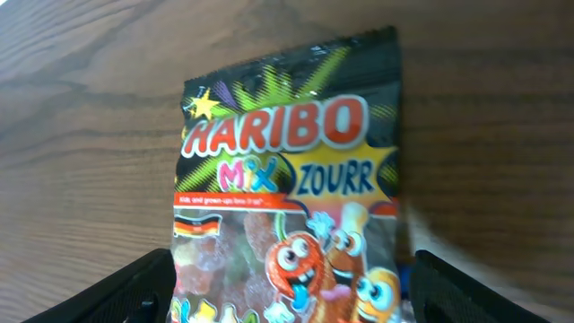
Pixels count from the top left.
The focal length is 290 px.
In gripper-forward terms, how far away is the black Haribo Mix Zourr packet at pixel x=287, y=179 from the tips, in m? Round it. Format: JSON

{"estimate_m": 0.04}

